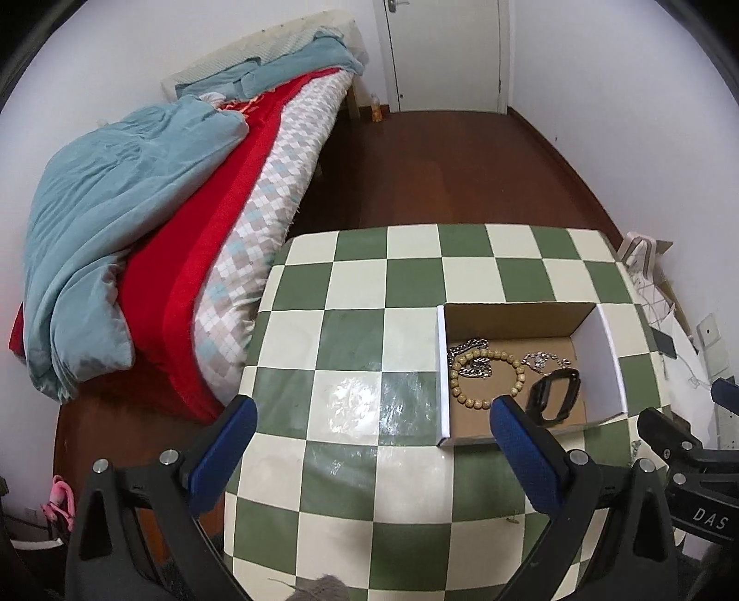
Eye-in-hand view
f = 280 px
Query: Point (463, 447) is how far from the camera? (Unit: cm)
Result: 24.1 centimetres
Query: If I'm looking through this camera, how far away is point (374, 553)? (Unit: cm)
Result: 19.5 centimetres
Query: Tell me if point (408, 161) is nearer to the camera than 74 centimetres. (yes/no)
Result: No
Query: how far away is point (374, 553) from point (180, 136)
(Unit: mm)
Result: 873 millimetres
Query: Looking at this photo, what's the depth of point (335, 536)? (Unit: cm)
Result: 20.8 centimetres
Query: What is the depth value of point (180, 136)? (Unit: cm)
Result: 48.4 centimetres
